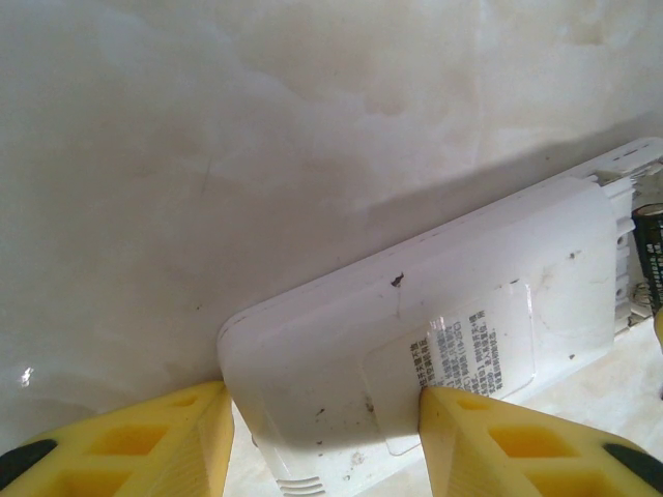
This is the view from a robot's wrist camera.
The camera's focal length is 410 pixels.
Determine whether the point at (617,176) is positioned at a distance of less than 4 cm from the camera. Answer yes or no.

no

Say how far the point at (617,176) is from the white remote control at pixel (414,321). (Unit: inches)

2.5

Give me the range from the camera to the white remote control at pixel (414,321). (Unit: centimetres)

8.3

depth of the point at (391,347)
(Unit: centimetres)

8.3

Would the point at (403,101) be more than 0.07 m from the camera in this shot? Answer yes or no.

yes

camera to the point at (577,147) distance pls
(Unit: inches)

4.1

